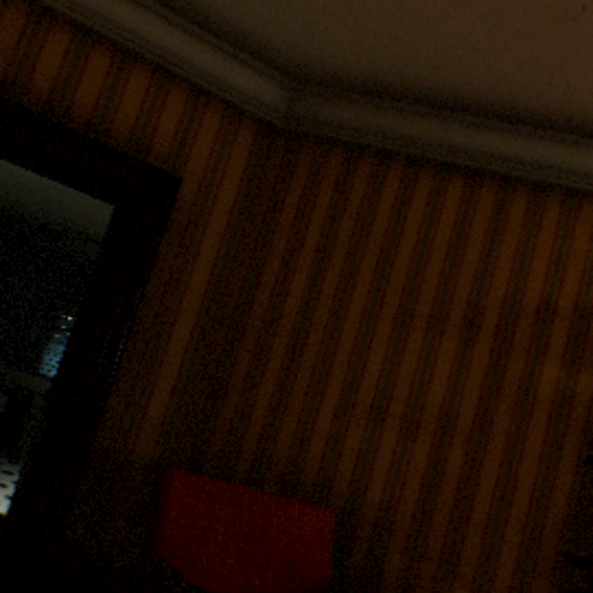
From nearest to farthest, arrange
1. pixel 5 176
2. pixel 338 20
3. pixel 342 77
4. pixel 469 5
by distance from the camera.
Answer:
pixel 469 5
pixel 338 20
pixel 342 77
pixel 5 176

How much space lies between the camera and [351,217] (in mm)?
3628

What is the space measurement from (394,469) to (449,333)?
0.70 metres

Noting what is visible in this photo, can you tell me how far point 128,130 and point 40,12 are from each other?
0.65m

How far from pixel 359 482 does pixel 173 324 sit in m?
1.18

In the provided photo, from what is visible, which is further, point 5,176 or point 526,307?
point 5,176

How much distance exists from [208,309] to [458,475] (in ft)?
4.77

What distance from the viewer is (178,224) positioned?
3501mm

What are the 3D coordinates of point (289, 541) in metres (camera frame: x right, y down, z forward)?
(-0.03, 1.03, 2.92)

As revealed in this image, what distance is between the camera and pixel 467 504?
127 inches

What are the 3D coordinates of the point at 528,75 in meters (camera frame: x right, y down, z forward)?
(1.01, -0.96, 3.10)

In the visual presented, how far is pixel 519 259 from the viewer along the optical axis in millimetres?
3464

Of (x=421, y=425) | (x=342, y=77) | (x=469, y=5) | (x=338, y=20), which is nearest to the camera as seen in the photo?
(x=469, y=5)

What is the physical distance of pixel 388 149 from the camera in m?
3.66

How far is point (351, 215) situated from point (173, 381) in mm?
1238

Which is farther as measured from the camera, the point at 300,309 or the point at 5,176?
the point at 5,176

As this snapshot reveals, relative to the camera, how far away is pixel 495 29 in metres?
2.86

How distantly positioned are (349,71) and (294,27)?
0.38 metres

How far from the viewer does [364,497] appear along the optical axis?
10.8ft

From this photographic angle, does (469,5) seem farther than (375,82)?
No

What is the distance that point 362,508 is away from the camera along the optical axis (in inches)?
129

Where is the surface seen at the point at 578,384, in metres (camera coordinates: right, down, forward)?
(1.30, 0.41, 3.29)

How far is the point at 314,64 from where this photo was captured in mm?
3509
